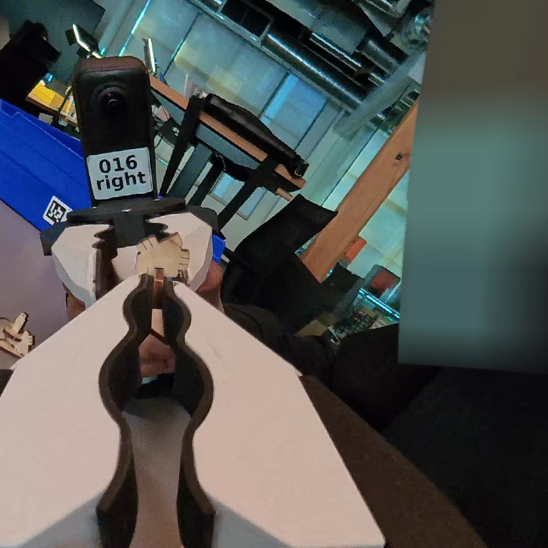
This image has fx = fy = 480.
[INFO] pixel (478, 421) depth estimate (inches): 12
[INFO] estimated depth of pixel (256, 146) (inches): 70
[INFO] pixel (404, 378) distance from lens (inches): 15
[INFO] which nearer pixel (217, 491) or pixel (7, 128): pixel (217, 491)
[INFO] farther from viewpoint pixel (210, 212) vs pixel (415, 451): pixel (415, 451)
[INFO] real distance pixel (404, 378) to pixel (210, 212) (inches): 8
